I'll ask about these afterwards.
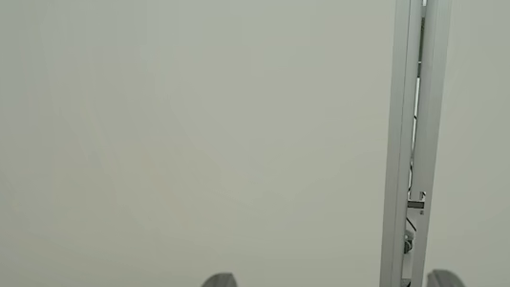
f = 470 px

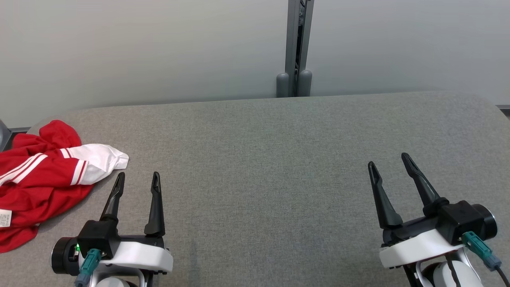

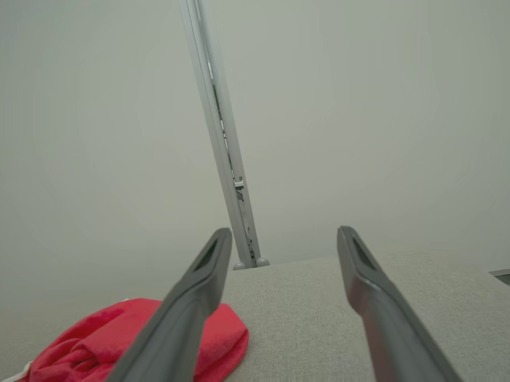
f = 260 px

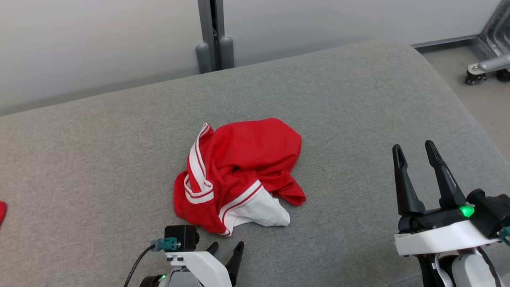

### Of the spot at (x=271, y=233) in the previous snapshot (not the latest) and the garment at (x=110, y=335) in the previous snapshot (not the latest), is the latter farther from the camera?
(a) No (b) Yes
(a)

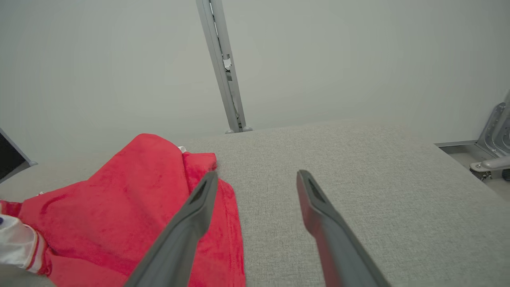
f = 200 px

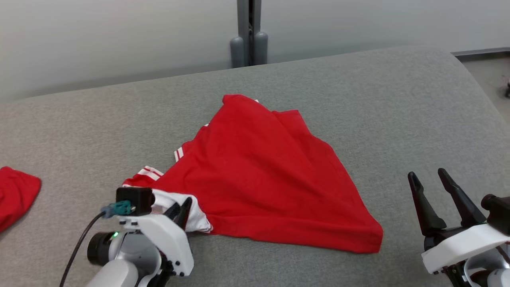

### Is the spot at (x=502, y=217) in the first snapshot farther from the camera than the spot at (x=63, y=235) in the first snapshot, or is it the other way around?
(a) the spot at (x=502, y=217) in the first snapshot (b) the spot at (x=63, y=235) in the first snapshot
(b)

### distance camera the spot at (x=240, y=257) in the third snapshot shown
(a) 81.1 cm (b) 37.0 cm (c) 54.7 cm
(a)

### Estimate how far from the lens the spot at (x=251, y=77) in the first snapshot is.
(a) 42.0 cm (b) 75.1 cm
(b)

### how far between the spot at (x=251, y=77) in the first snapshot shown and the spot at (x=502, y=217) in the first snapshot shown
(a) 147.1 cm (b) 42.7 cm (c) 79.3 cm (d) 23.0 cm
(b)

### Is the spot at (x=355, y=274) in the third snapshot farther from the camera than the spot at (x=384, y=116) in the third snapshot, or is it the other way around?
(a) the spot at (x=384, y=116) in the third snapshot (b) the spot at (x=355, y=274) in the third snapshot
(a)

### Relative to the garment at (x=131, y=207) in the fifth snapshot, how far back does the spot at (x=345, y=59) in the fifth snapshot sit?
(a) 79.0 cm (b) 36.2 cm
(b)

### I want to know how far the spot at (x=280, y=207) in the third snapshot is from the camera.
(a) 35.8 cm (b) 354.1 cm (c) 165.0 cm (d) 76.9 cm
(d)

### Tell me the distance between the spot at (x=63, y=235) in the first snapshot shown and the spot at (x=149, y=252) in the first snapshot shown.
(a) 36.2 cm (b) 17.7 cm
(b)

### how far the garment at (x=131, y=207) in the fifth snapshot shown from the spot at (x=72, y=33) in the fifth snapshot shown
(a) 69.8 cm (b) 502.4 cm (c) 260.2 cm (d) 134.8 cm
(a)

